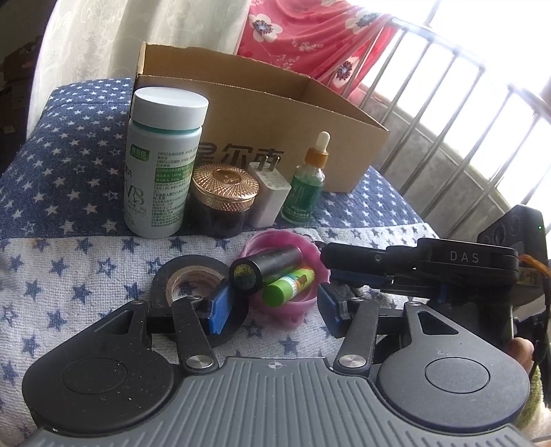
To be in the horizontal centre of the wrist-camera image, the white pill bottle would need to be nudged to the right.
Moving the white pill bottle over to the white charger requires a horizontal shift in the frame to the right.
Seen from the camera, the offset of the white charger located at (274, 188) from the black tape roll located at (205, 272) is 4.7 cm right, 6.4 cm up and 4.6 cm forward.
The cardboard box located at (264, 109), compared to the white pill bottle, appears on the right side in the image.
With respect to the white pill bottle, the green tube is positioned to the right in the frame.
